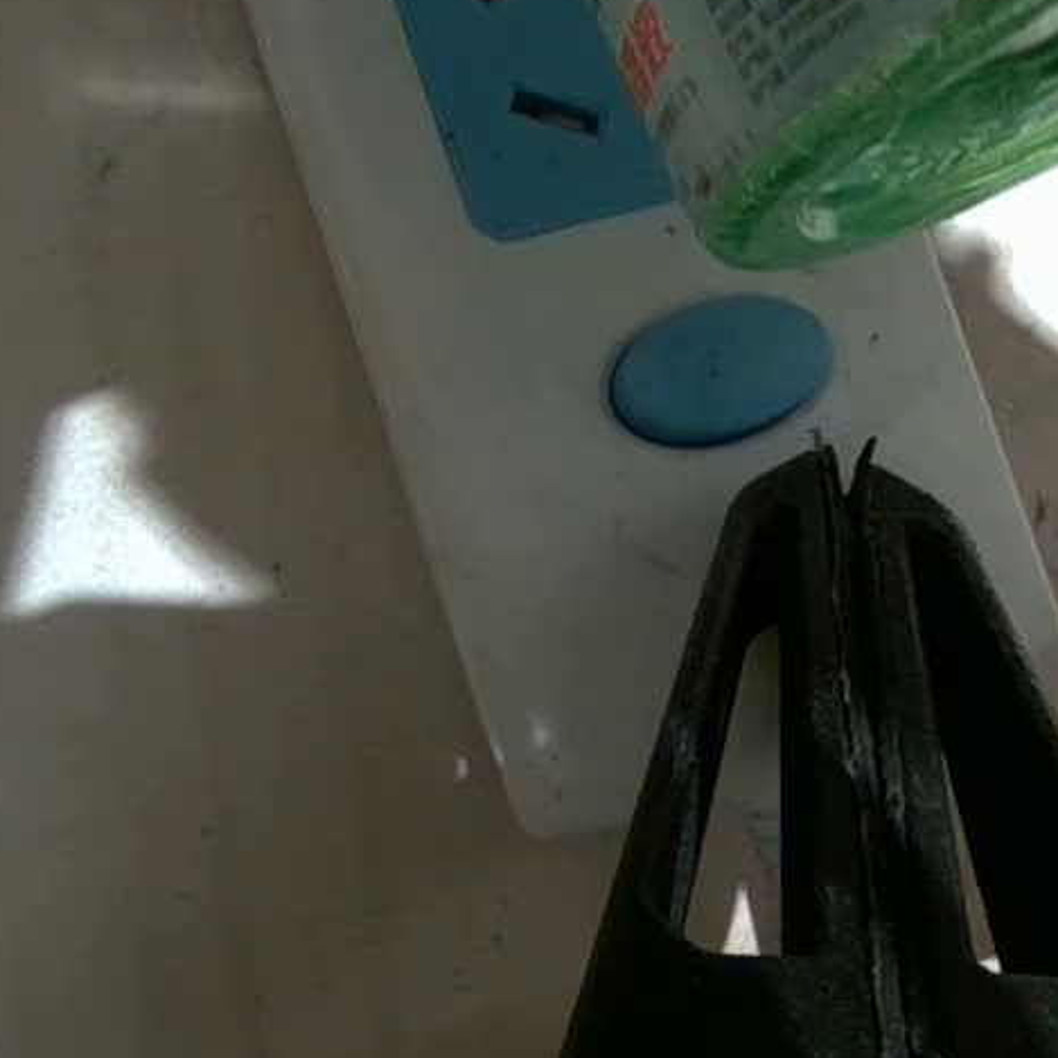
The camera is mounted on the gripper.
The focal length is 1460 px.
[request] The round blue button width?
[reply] A gripper closing on the round blue button needs an opening of about 1.5 centimetres.
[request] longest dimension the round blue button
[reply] Measured end to end, the round blue button is approximately 2.5 centimetres.
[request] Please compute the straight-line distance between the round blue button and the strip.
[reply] In the real scene, the round blue button and the strip are separated by 2.3 centimetres, point to point.
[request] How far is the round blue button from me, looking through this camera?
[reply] The camera is separated from the round blue button by 14.9 centimetres.
